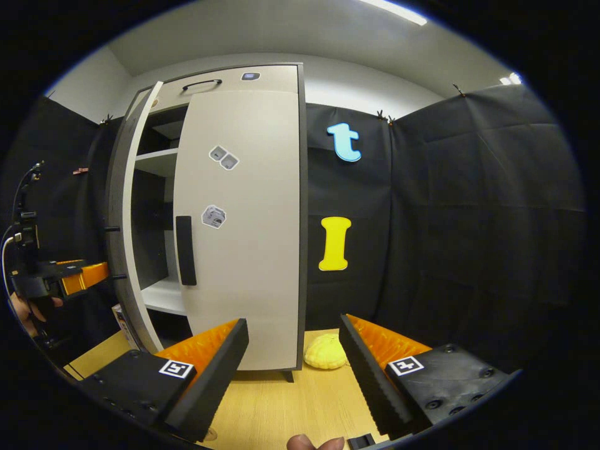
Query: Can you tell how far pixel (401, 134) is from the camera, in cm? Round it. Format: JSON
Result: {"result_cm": 108}
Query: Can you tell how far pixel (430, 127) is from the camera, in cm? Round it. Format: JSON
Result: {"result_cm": 82}
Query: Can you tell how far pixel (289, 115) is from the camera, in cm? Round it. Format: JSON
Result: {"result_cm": 39}
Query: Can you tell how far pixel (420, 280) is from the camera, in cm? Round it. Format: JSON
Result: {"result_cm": 87}
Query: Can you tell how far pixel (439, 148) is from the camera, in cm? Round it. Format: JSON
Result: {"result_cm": 79}
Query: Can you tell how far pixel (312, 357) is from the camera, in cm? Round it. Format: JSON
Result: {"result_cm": 56}
